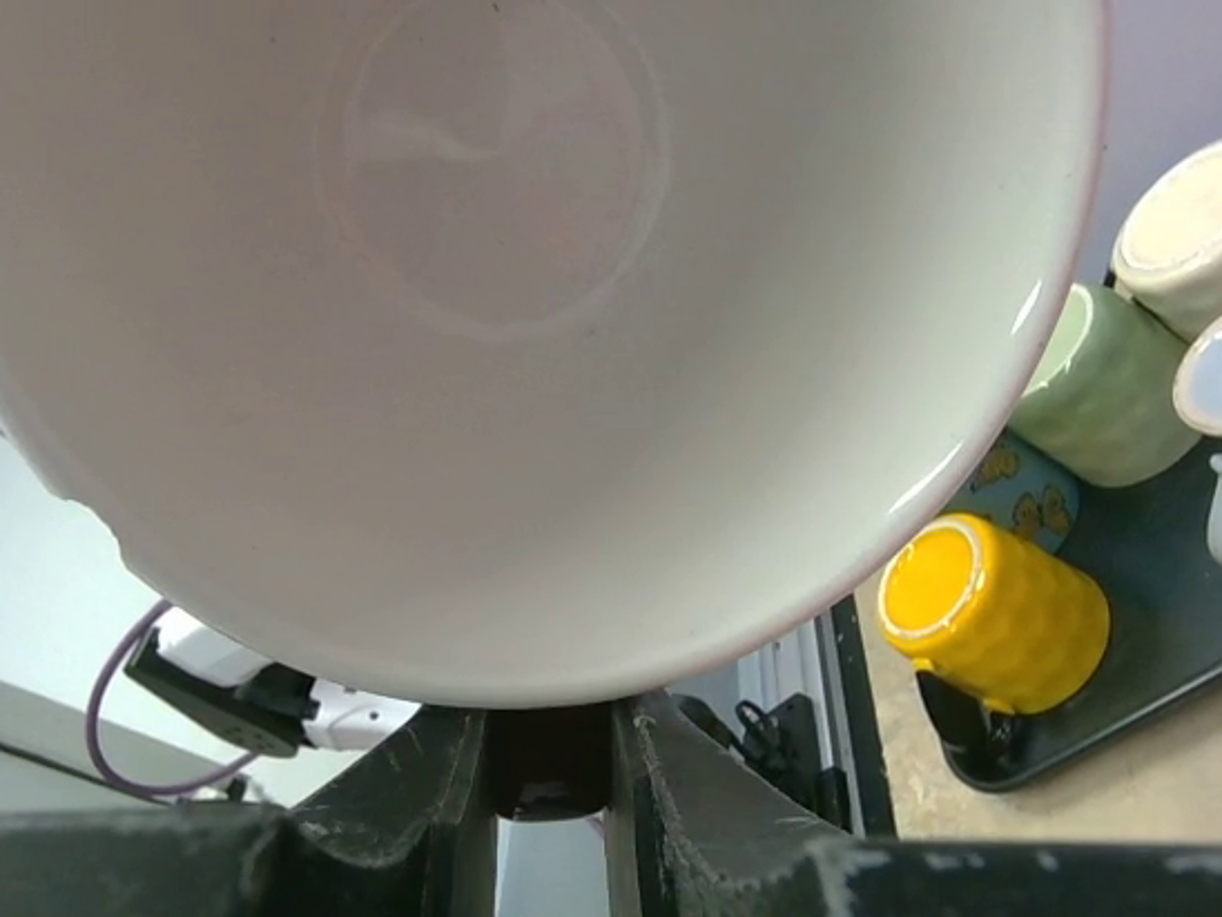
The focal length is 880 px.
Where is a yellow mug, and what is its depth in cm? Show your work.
Position in the image: (988, 614)
Edges: (955, 686), (1030, 545)
Span in the image = sqrt((1030 - 955)^2 + (686 - 545)^2) = 160 px
Physical span ≈ 8.3 cm
Depth = focal length * physical span / span in the image = 880 * 8.3 / 160 = 45.7 cm
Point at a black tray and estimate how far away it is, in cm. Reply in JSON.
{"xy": [1182, 614], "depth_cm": 42.0}
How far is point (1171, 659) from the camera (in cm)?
41.4
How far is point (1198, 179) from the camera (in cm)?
41.4
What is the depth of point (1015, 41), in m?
0.094
